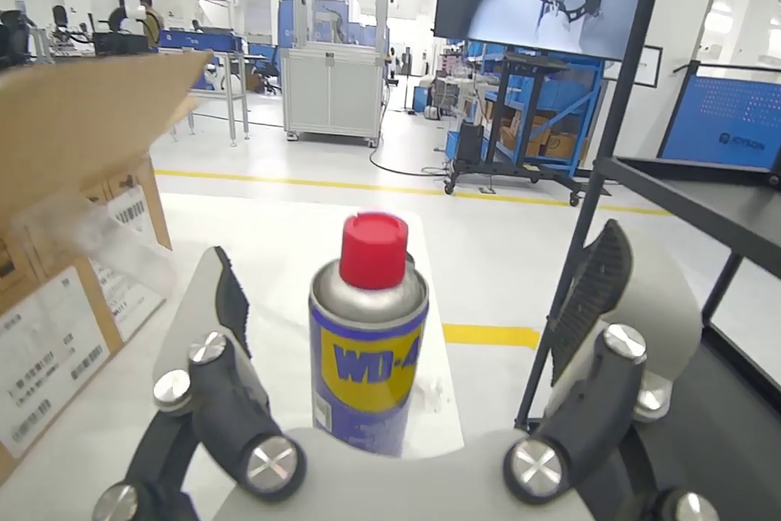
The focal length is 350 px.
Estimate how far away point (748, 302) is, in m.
1.659
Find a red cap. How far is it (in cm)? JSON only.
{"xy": [374, 238], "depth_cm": 16.0}
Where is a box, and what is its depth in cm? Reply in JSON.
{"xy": [47, 135], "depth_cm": 18.0}
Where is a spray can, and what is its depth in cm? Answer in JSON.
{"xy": [367, 297], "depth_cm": 16.3}
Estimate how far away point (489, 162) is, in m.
2.755
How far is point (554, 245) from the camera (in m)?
2.029
